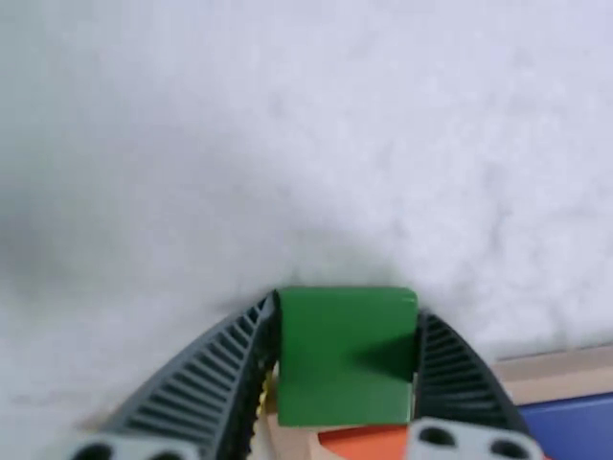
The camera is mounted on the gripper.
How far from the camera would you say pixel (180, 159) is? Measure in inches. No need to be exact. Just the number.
4
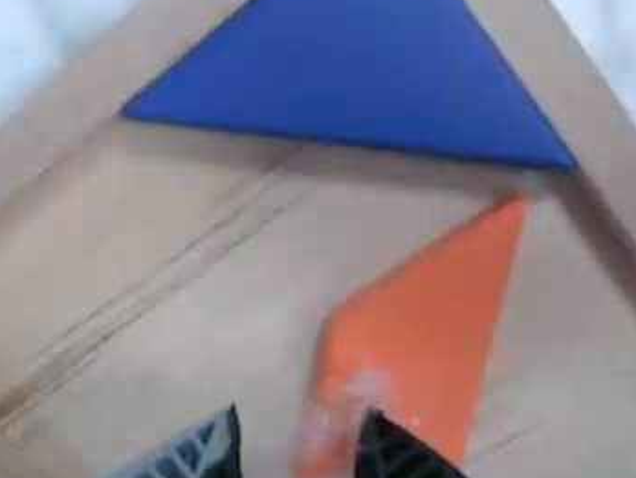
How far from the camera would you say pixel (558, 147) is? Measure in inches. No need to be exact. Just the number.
5
